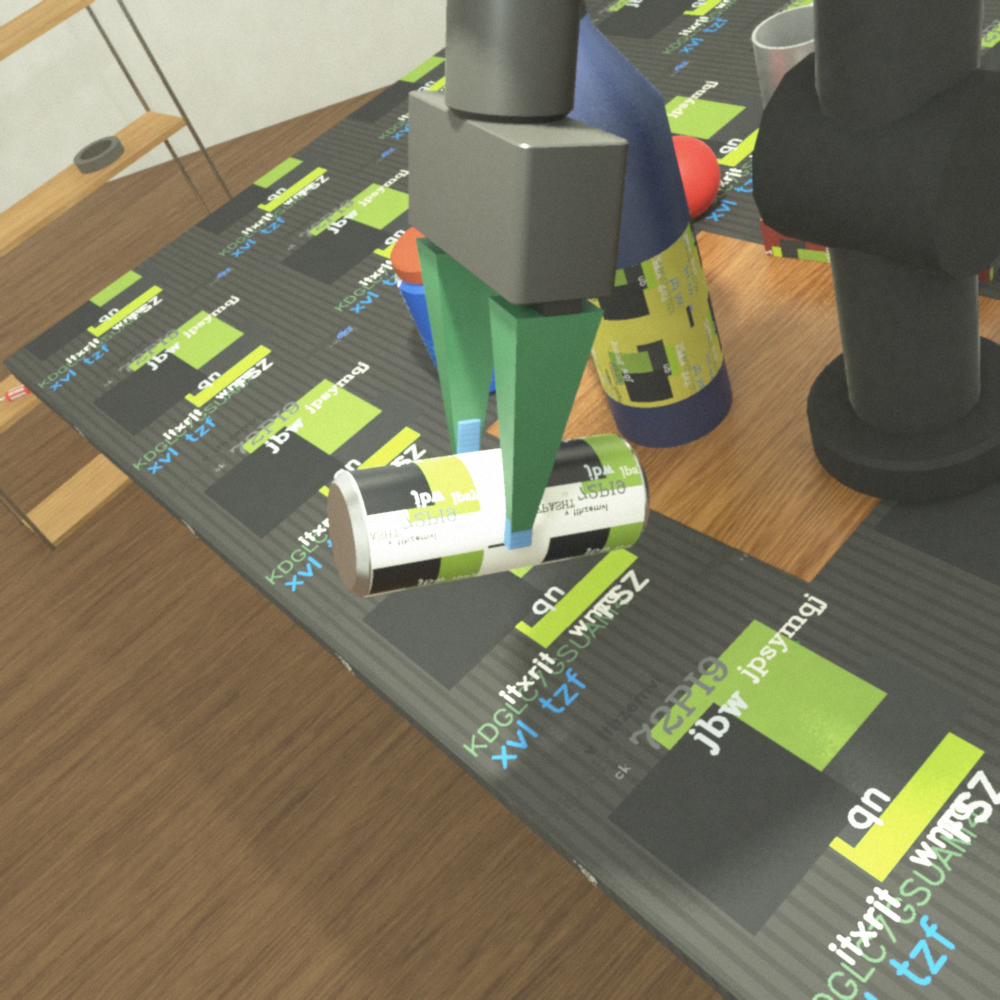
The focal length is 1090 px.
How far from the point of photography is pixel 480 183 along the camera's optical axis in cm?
38.0

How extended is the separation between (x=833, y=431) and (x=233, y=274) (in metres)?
0.73

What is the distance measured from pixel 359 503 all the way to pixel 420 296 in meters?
0.42

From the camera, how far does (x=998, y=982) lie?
480 millimetres

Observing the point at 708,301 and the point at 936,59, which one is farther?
the point at 708,301

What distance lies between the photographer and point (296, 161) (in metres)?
1.33

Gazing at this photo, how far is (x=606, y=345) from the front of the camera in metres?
0.72

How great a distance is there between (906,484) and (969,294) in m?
0.12

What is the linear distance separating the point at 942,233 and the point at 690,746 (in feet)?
0.98

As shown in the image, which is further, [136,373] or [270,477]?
[136,373]

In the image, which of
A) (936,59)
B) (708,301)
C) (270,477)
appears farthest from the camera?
(270,477)

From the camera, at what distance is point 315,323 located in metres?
1.05

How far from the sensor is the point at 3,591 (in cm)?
243.3

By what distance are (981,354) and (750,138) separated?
42.4cm

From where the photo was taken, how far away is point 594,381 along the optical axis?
2.802 feet

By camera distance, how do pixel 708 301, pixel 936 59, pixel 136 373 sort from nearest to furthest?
pixel 936 59, pixel 708 301, pixel 136 373

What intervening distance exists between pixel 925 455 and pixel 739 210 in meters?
0.38

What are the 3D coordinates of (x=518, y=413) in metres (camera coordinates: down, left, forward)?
(-0.032, -0.007, 0.405)

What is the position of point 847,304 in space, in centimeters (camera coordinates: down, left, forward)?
(-11.2, -19.9, 62.5)

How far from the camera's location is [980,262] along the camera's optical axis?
56.7cm

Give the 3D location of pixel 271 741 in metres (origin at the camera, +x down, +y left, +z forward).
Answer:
(0.416, 0.394, 1.882)

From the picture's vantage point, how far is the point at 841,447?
2.220 ft

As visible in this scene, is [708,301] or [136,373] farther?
[136,373]
